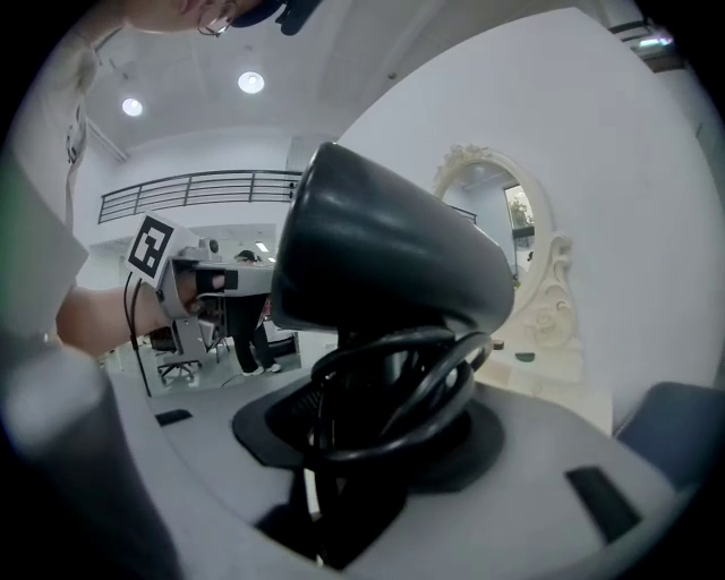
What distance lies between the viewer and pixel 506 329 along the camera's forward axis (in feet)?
1.475

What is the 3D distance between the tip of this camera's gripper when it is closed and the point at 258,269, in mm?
135

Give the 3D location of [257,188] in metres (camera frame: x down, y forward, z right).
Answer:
(-2.157, 3.099, -2.388)

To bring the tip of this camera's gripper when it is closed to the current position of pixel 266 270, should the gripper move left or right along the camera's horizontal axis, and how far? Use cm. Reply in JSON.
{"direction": "left", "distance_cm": 9.6}

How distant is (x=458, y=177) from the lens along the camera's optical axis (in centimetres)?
57.6

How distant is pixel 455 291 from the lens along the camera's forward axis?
9.0cm

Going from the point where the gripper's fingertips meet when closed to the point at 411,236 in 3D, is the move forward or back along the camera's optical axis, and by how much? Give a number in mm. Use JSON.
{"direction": "back", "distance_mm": 31}

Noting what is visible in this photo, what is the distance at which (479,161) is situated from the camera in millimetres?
463

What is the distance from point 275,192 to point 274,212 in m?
0.609

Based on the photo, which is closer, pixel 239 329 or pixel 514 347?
pixel 239 329

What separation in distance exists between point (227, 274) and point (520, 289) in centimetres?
65.6

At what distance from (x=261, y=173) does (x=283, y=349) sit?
12.322 ft

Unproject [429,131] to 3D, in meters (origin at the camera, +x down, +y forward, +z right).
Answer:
(-0.769, 0.649, 0.316)

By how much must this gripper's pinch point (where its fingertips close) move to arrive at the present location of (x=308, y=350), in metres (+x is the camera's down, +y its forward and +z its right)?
(0.488, 1.245, -0.477)

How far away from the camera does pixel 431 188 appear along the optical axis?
0.707 meters

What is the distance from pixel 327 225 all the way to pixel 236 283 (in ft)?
0.472

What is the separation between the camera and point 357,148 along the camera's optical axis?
153.6cm

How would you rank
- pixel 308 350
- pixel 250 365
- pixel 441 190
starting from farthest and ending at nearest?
1. pixel 250 365
2. pixel 308 350
3. pixel 441 190

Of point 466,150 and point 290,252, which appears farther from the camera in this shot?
point 466,150

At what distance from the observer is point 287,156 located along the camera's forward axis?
335.2 centimetres

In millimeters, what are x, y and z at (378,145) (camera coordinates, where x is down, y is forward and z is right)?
(-1116, 1129, 100)

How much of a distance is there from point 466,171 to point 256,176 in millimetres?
4309

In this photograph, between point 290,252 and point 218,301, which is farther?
point 218,301

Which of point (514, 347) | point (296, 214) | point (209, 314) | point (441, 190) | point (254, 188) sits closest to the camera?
point (296, 214)

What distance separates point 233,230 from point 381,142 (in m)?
3.374

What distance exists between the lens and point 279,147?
3.202 m

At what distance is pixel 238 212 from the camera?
284.1cm
